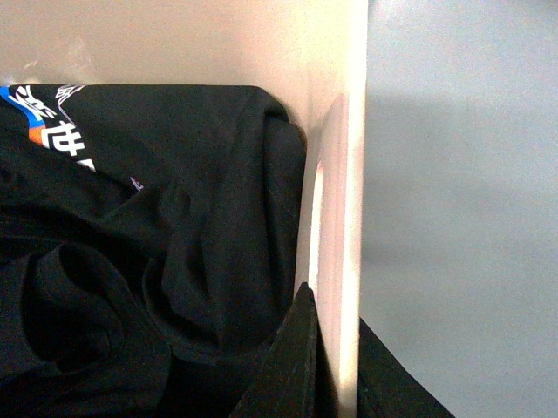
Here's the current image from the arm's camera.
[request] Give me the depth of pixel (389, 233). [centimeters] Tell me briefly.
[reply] The range from the camera to pixel (389, 233) is 39.7 cm.
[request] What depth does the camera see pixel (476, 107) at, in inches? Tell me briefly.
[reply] Pixel (476, 107) lies at roughly 16.5 in from the camera.
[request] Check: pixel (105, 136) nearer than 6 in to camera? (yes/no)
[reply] no
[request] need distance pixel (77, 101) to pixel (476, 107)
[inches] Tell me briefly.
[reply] The distance from pixel (77, 101) to pixel (476, 107) is 16.6 in.
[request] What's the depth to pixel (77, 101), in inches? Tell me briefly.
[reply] Pixel (77, 101) has a depth from the camera of 8.4 in.
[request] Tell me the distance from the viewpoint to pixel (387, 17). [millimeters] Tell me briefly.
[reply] Seen from the camera, pixel (387, 17) lies at a depth of 444 mm.
